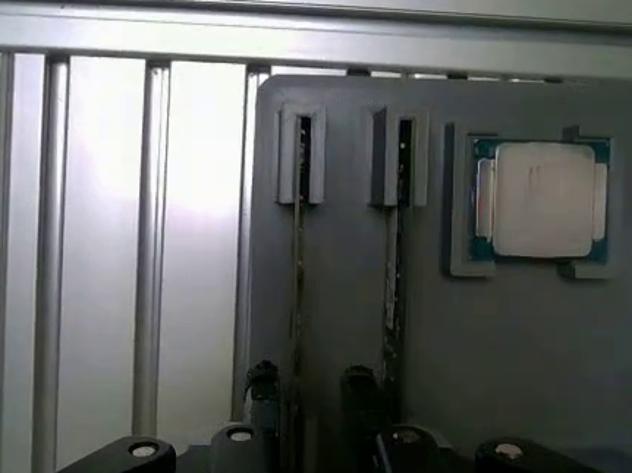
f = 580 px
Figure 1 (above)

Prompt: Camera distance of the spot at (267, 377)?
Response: 15.3 centimetres

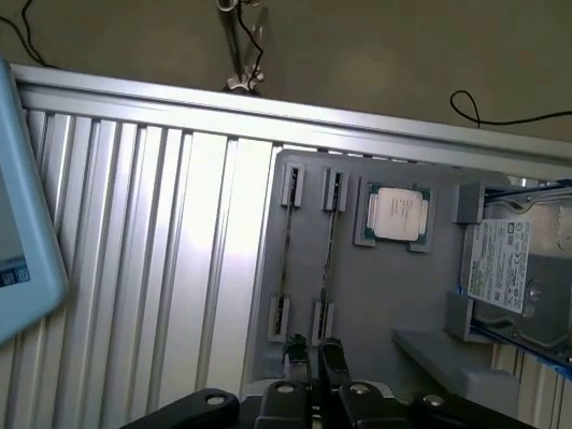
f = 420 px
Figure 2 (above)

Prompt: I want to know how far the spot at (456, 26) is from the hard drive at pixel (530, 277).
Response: 118.9 centimetres

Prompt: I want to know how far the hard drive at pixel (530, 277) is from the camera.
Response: 26.3 centimetres

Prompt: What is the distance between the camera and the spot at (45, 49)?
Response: 117.6 centimetres

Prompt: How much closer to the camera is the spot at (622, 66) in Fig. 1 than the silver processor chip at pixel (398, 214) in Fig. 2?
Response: 11.0 centimetres

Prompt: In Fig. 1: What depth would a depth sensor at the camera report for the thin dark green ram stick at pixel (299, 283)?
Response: 21.9 centimetres

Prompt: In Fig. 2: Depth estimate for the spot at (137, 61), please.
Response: 118.8 centimetres

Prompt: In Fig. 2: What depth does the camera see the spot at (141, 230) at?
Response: 35.8 centimetres

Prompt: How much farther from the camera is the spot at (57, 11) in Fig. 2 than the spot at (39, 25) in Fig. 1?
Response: 97.4 centimetres

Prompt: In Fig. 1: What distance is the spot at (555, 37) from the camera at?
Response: 23.9 centimetres

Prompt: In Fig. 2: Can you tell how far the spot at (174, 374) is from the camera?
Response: 35.7 centimetres

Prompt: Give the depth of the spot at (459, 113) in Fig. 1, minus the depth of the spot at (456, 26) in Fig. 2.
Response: -101.9 centimetres

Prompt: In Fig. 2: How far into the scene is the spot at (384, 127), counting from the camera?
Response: 37.2 centimetres

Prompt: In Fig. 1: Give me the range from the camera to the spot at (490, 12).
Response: 23.1 centimetres

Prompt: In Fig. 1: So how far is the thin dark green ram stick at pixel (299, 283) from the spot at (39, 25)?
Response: 14.2 centimetres

